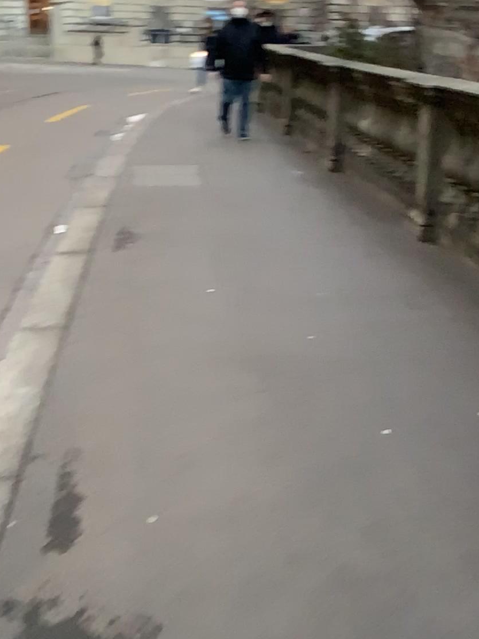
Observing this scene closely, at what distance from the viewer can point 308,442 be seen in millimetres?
3273

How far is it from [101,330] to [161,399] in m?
0.87

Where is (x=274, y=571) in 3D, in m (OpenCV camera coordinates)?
(0.10, 0.69, 2.52)

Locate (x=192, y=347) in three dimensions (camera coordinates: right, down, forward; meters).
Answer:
(-0.22, 0.13, 4.17)

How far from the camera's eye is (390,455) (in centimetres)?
317

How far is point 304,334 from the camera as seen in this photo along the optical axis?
4315 mm

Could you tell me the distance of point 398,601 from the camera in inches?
93.4

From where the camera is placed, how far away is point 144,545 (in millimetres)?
2649

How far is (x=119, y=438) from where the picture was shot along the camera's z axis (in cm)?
332

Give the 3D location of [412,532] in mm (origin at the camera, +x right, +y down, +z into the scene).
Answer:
(508, 628, 2689)

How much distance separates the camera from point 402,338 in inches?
167

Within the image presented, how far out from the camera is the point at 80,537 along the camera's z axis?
2.69 m

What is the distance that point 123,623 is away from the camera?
231cm
